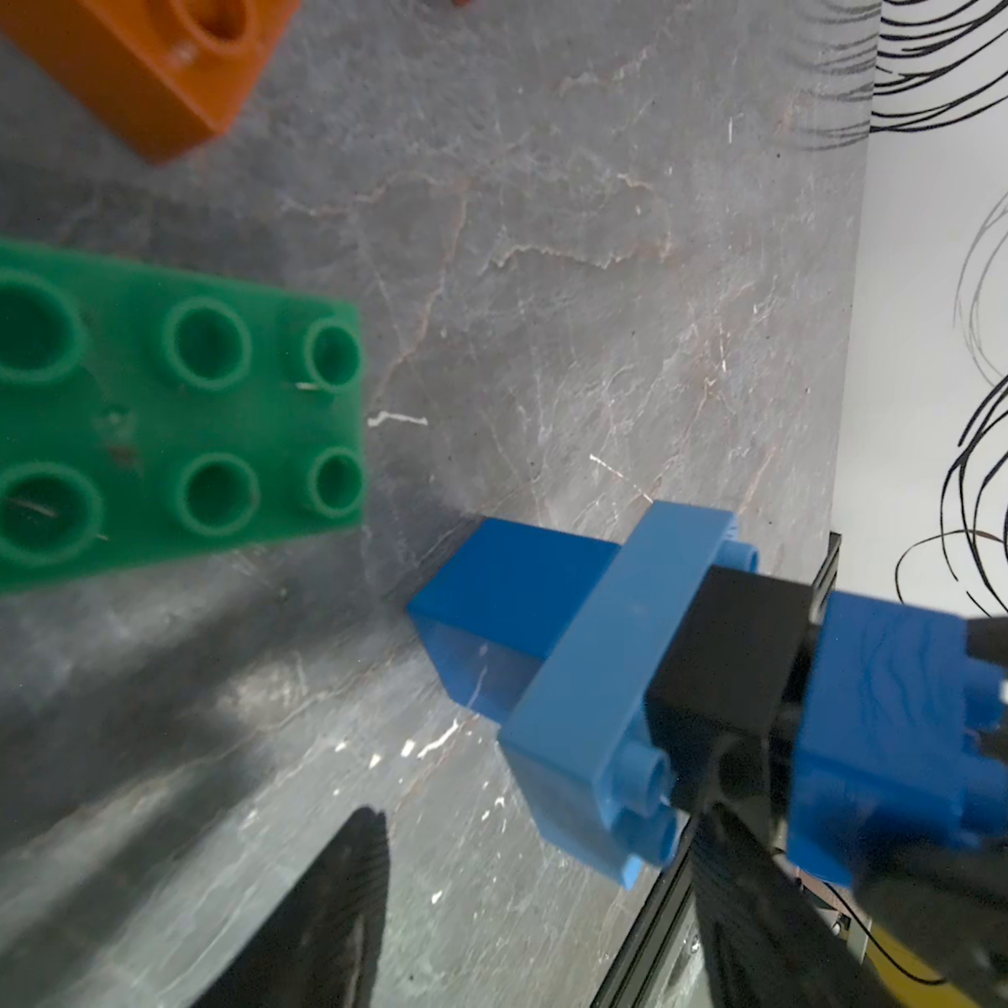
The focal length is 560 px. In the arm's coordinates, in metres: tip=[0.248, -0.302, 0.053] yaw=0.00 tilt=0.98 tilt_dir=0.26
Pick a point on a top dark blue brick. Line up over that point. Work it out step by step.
Top dark blue brick: pixel (888, 733)
Where the gripper would land: (537, 828)
Gap right in the picture ~ 0.018 m
Gap up in the picture ~ 0.025 m
Picture right, in the arm's axes = (cos(yaw), sin(yaw)) = (cos(0.00), sin(0.00)) = (1.000, 0.000)
Picture up, in the arm's axes = (-sin(yaw), cos(yaw)) = (0.000, 1.000)
Move = gap right * picture right + gap up * picture up = 0.018 * (1.000, 0.000) + 0.025 * (0.000, 1.000) = (0.018, 0.025) m
New position = tip + move = (0.248, -0.302) + (0.018, 0.025) = (0.266, -0.277) m
Length of the move = sqrt(0.018**2 + 0.025**2) = 0.031 m
Lined up to begin with (within 0.02 m)? 0.031 >= 0.02, so no
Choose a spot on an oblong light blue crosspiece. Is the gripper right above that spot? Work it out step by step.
Oblong light blue crosspiece: pixel (610, 700)
Where the gripper would land: (537, 828)
Gap right in the picture ~ 0.007 m
Gap up in the picture ~ 0.023 m
Picture right, in the arm's axes = (cos(yaw), sin(yaw)) = (cos(0.00), sin(0.00)) = (1.000, 0.000)
Picture up, in the arm's axes = (-sin(yaw), cos(yaw)) = (0.000, 1.000)
Move = gap right * picture right + gap up * picture up = 0.007 * (1.000, 0.000) + 0.023 * (0.000, 1.000) = (0.007, 0.023) m
New position = tip + move = (0.248, -0.302) + (0.007, 0.023) = (0.255, -0.279) m
Length of the move = sqrt(0.007**2 + 0.023**2) = 0.024 m
Lined up (within 0.02 m)? 0.024 >= 0.02, so no
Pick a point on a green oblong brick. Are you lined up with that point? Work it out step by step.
Green oblong brick: pixel (42, 410)
Where the gripper would land: (537, 828)
Gap right in the picture ~ -0.047 m
Gap up in the picture ~ 0.068 m
Picture right, in the arm's axes = (cos(yaw), sin(yaw)) = (cos(0.00), sin(0.00)) = (1.000, 0.000)
Picture up, in the arm's axes = (-sin(yaw), cos(yaw)) = (0.000, 1.000)
Move = gap right * picture right + gap up * picture up = -0.047 * (1.000, 0.000) + 0.068 * (0.000, 1.000) = (-0.047, 0.068) m
New position = tip + move = (0.248, -0.302) + (-0.047, 0.068) = (0.201, -0.234) m
Length of the move = sqrt((-0.047)**2 + 0.068**2) = 0.083 m
Lined up (within 0.02 m)? 0.083 >= 0.02, so no
